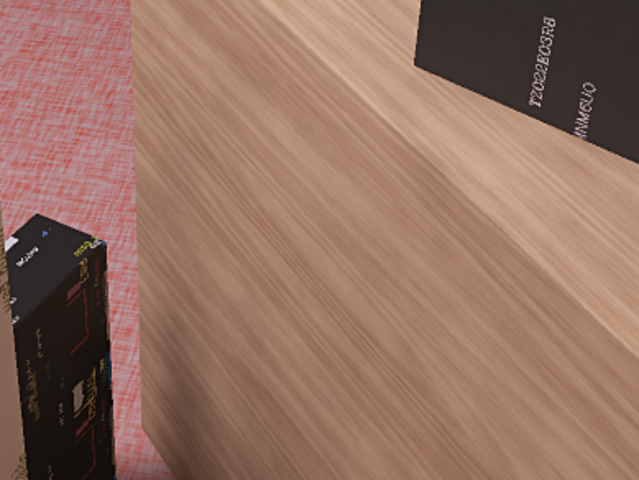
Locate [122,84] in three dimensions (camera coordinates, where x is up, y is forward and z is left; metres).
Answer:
(0.108, 1.055, 0.136)

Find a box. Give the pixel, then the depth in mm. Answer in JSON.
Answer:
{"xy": [572, 0], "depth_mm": 457}

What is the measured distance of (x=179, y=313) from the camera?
0.70m

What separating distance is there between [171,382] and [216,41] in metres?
0.22

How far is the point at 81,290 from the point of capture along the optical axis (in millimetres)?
649

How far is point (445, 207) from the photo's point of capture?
46.8cm

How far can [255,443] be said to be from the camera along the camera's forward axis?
2.184ft

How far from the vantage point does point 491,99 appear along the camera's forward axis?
1.622ft

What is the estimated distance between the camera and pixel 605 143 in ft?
1.56

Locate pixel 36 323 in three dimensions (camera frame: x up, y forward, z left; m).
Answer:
(-0.034, 0.623, 0.116)

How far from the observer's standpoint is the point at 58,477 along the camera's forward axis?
69.1 centimetres

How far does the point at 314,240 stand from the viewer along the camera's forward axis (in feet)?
1.82
